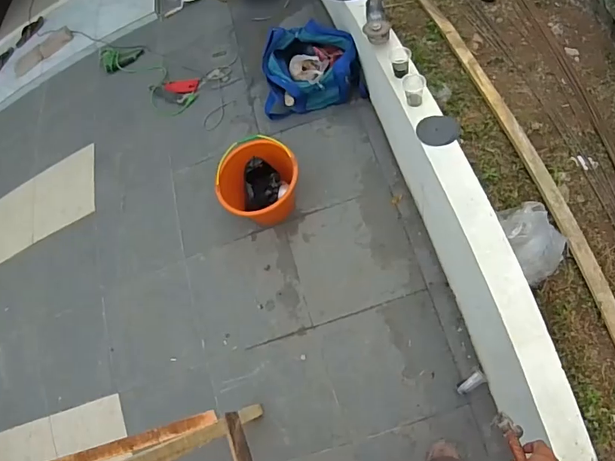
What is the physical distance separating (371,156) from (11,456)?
1.744m

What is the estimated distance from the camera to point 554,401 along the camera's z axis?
87.8cm

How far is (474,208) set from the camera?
113.0 cm

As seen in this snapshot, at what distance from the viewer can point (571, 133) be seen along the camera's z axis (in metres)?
1.501

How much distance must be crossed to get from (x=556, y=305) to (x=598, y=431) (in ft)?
1.338

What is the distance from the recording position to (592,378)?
43.48 inches

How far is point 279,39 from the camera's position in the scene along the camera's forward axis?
1.765 metres

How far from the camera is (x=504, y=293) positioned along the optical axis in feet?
3.323

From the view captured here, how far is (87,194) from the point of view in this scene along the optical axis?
1914 millimetres

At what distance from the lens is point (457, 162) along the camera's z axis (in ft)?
3.906

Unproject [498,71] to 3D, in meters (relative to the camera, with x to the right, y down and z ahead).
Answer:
(0.729, -0.656, 1.667)

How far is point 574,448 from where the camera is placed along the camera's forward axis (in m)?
0.822

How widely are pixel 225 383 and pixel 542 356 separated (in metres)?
1.012

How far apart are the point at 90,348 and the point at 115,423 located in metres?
0.313

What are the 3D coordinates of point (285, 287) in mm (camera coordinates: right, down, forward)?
(-78, 193, 1592)

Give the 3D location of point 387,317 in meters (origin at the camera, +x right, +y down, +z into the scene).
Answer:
(0.260, 0.284, 1.485)
